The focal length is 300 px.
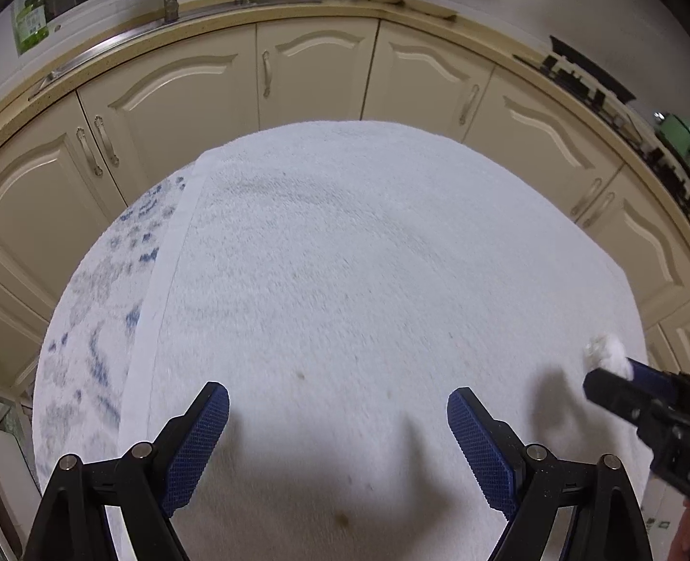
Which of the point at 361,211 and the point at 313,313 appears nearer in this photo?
the point at 313,313

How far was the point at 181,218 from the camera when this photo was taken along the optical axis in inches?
8.75

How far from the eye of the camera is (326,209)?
0.239 meters

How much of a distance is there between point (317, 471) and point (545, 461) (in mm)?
123

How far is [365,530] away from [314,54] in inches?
37.72

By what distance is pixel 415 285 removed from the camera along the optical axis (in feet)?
0.697

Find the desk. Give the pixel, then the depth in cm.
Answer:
[383, 258], 22.1 cm

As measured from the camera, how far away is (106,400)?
0.137 m

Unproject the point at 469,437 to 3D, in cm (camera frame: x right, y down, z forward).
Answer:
(4.5, 5.4, 8.8)

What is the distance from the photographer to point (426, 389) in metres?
0.175

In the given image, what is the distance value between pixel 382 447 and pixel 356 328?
7.7 cm

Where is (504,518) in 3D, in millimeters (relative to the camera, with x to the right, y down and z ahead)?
(110, 155, 130)

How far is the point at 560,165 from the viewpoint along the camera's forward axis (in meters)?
0.570

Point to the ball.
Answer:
(607, 350)

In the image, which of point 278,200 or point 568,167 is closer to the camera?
point 278,200

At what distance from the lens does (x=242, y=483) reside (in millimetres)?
131

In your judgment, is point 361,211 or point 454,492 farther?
point 361,211

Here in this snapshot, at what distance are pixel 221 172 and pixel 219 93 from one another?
1.725 ft

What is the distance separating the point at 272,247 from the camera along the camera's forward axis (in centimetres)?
21.5
